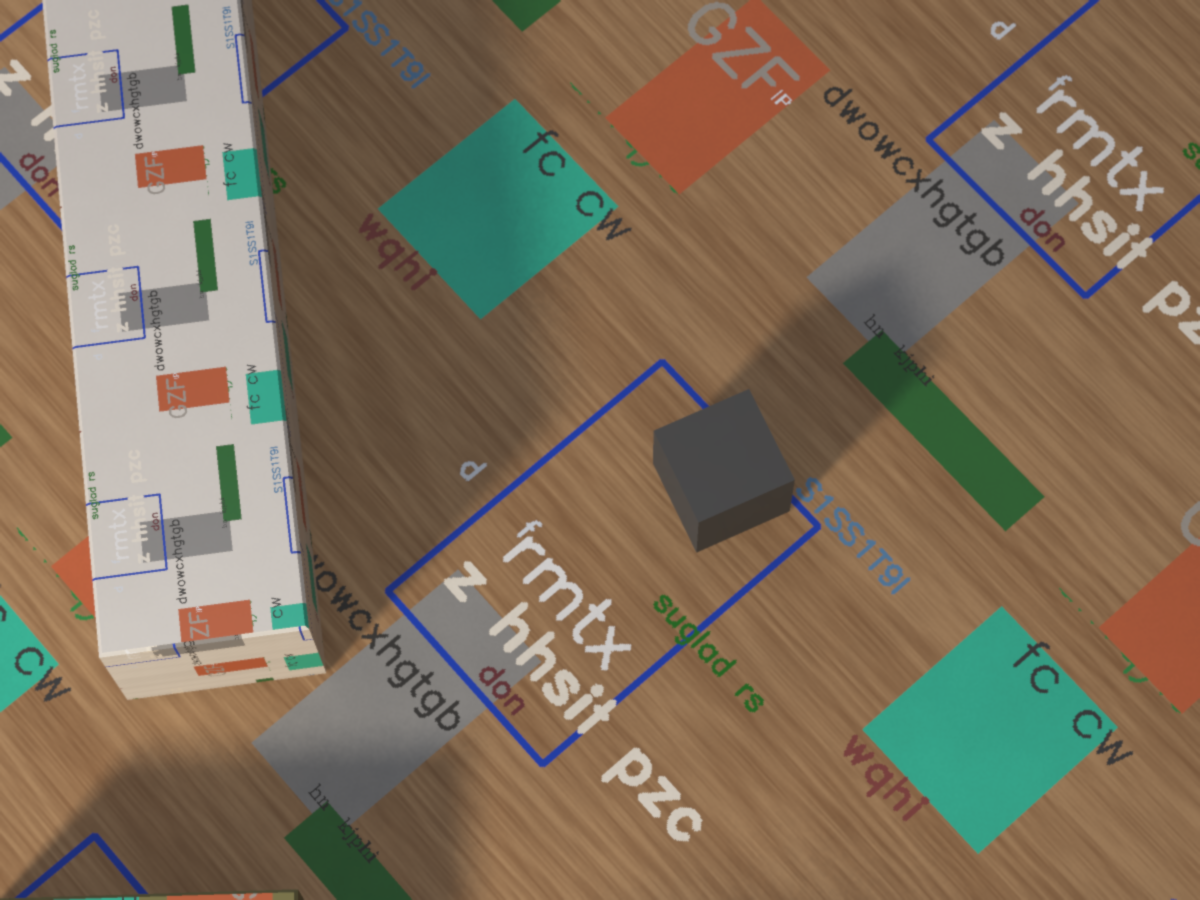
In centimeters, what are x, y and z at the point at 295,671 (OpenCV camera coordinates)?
(-7.2, 5.3, 72.1)

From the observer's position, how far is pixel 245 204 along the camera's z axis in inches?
28.35

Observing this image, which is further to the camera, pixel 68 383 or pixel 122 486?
pixel 68 383

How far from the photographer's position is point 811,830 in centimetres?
71.4

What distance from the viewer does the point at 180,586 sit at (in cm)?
69.1

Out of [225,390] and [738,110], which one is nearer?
[225,390]

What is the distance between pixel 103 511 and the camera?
0.696m

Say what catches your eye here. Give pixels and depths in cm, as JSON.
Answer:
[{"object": "cube", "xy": [722, 470], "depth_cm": 71.5}]

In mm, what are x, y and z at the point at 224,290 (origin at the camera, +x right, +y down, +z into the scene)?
(-88, -38, 713)

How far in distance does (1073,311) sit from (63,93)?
253 mm

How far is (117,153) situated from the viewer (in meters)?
0.725

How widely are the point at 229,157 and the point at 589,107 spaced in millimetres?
100

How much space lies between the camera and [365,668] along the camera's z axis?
0.727 metres

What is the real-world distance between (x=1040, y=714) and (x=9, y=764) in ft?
0.805

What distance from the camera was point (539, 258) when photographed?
0.760m

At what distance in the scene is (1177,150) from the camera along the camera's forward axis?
767mm

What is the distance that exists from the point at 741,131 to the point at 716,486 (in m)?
0.106
